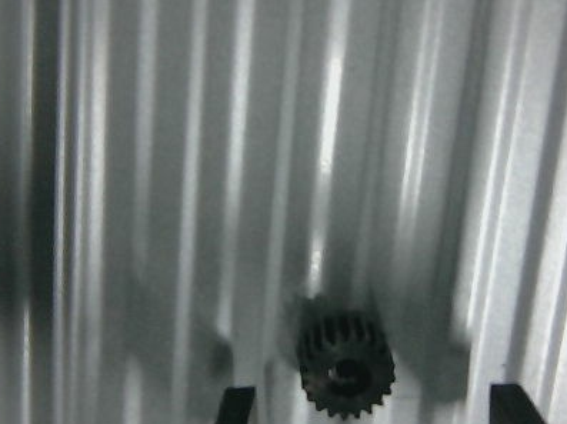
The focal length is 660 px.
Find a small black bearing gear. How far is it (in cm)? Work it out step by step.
Position in the image: (343, 351)
Edges: (329, 316), (361, 412)
Size in pixels = √((361 − 329)² + (412 − 316)²) = 101 px
True size ≈ 2.2 cm
Depth = focal length × true size / size in pixels = 660 × 2.2 / 101 = 14.4 cm
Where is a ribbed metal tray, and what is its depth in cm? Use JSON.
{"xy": [454, 87], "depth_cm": 14.9}
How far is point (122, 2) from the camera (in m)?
0.141
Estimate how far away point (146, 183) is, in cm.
14.9
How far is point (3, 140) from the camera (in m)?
0.144
